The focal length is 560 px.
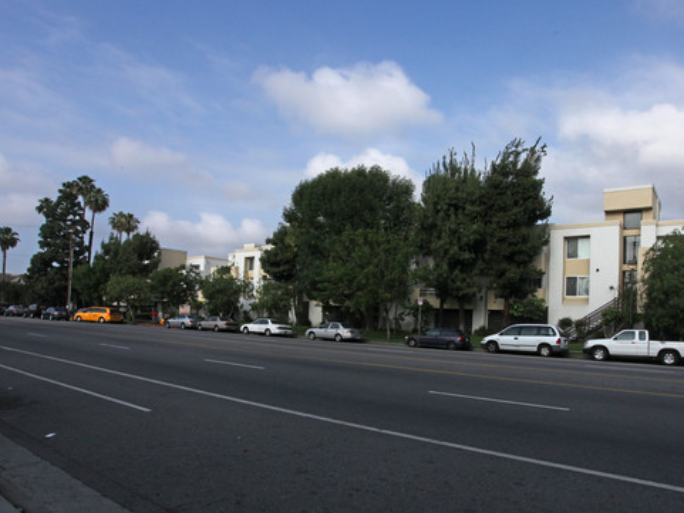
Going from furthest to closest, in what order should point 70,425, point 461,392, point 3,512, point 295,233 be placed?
point 295,233 > point 461,392 > point 70,425 > point 3,512

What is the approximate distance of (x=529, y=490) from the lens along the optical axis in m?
5.21

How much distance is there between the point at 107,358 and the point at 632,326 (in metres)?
27.6

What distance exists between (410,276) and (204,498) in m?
32.4

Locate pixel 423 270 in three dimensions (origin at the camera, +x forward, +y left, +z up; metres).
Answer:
(36.86, -5.41, -0.95)

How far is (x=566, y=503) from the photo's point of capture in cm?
488

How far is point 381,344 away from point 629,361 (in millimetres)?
14178

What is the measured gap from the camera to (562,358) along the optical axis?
81.0ft

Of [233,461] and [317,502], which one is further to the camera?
[233,461]

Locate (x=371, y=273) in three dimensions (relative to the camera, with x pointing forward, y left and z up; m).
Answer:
(36.57, -1.99, -1.12)

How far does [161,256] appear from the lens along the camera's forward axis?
76.3 metres

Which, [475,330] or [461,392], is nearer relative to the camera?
[461,392]

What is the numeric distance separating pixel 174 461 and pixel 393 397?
16.6ft

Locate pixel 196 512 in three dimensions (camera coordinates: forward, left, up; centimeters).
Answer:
(488, 123, -219)

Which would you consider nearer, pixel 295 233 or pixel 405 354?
pixel 405 354

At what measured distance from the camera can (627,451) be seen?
21.8ft

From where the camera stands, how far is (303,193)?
46.9 m

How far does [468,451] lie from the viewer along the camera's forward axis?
661 cm

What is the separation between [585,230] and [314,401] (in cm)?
3085

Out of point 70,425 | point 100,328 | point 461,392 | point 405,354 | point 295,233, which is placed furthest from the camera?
point 295,233

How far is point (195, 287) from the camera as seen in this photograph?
5838 centimetres

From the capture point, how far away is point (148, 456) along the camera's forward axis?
660 centimetres

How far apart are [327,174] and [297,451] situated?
40.0m
